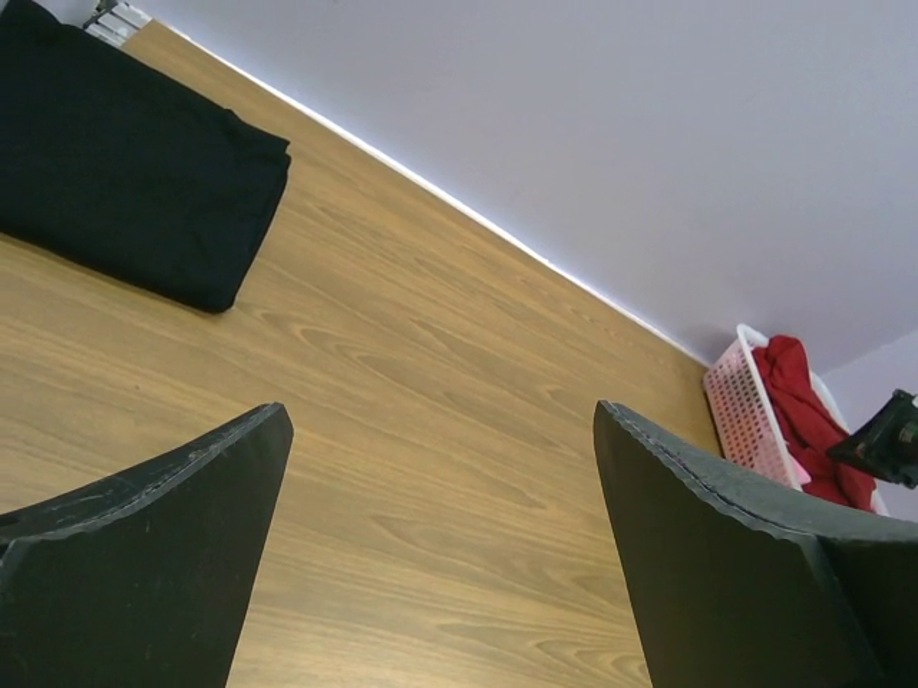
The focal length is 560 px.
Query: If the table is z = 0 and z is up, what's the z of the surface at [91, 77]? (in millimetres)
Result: 23
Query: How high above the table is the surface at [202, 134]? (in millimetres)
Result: 24
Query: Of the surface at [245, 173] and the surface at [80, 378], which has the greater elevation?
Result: surface at [245, 173]
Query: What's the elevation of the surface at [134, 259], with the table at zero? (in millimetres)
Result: 19
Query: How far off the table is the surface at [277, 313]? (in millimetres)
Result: 0
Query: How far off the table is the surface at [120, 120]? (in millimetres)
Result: 23
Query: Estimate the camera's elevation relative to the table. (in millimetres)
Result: 390
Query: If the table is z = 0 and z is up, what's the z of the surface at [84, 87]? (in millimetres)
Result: 23
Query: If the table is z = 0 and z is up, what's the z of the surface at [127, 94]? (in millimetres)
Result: 24
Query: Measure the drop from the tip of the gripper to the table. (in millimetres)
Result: 282
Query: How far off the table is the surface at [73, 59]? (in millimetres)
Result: 24
